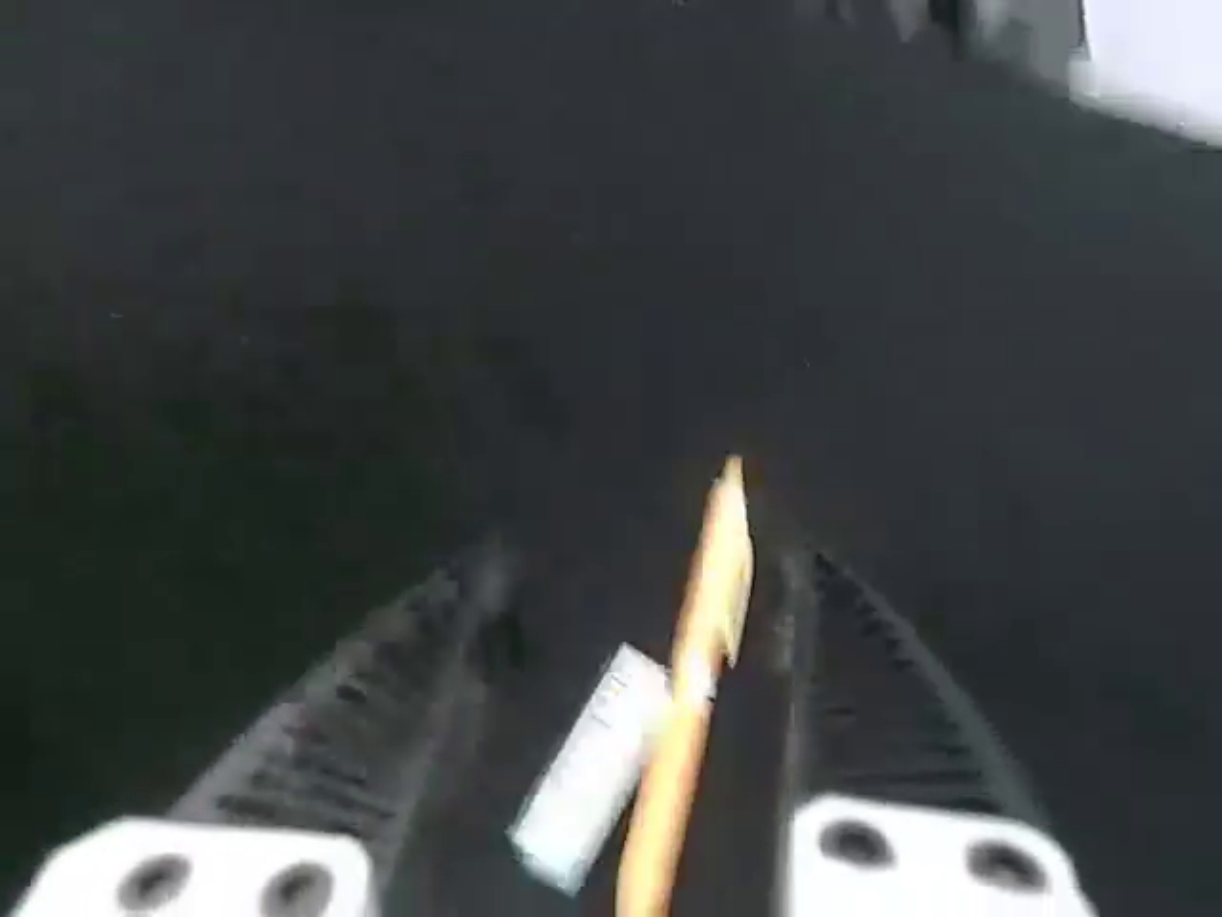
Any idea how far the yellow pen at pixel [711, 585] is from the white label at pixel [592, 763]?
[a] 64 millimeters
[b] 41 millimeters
a
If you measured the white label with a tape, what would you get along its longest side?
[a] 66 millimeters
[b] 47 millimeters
a
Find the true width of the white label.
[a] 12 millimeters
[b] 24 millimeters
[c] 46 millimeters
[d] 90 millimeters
b
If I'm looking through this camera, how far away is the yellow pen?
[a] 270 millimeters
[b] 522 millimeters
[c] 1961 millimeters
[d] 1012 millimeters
a
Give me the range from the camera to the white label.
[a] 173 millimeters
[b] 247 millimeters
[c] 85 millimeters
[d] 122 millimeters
b
